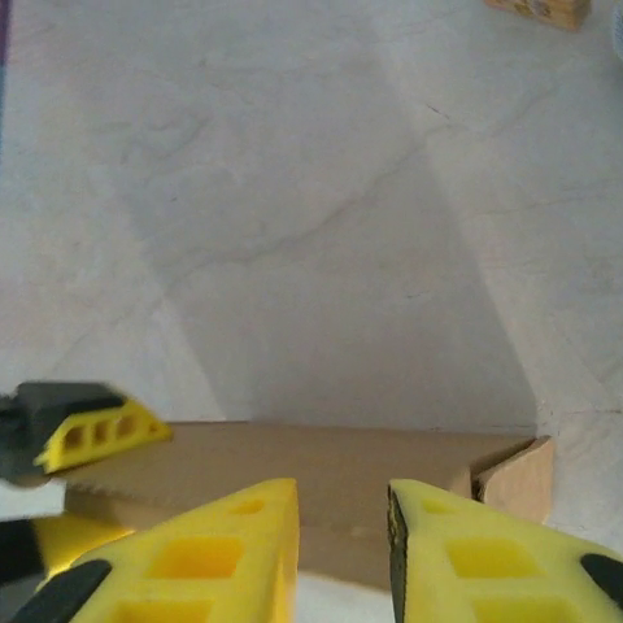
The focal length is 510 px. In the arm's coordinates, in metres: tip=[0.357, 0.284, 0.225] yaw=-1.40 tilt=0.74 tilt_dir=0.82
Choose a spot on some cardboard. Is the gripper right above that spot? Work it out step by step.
Cardboard: pixel (146, 486)
Spot straight below the gripper: (530, 411)
Gap right in the picture ≈ -0.098 m
Gap up in the picture ≈ -0.015 m
Picture right, in the arm's axes = (cos(yaw), sin(yaw)) = (cos(-1.40), sin(-1.40)) = (0.170, -0.985)
Picture up, in the arm's axes = (-sin(yaw), cos(yaw)) = (0.985, 0.170)
Move = gap right × picture right + gap up × picture up = -0.098 × (0.170, -0.985) + (-0.015) × (0.985, 0.170) = (-0.031, 0.094) m
Goal = tip + move = (0.357, 0.284) + (-0.031, 0.094) = (0.326, 0.378) m
Length of the move = √((-0.031)² + 0.094²) = 0.099 m
Lined up (within 0.02 m)? 0.099 ≥ 0.02, so no
